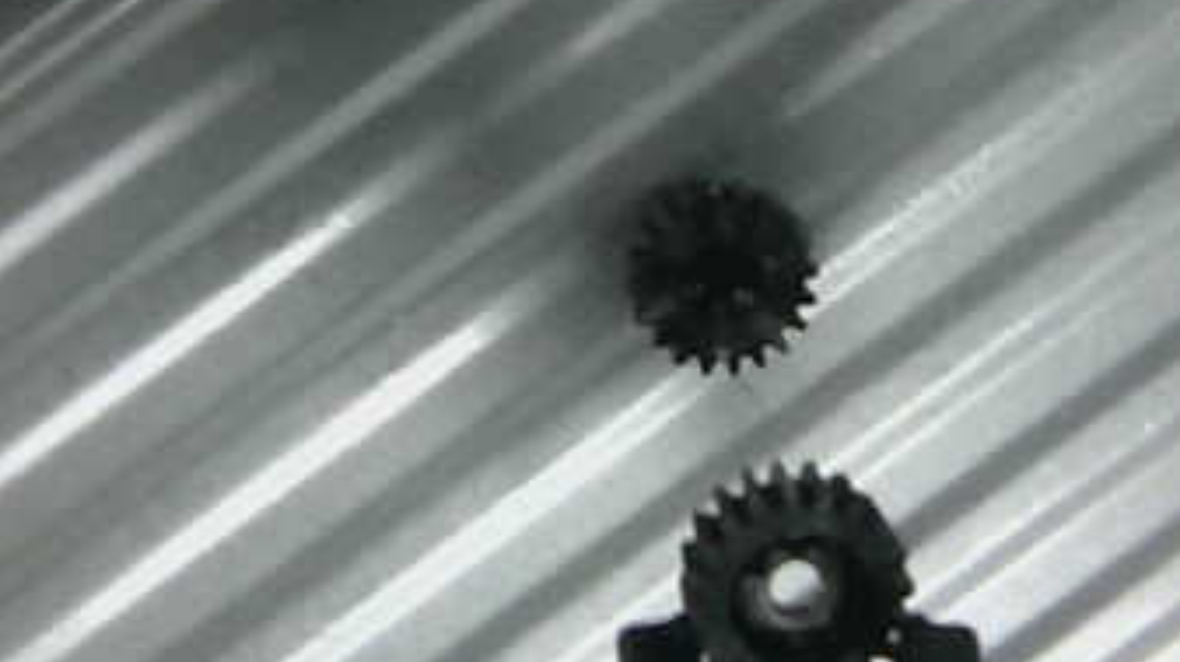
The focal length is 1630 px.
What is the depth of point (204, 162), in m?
0.186
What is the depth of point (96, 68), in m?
0.184
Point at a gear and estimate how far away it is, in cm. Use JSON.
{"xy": [796, 583], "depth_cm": 16.2}
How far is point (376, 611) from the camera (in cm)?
19.2
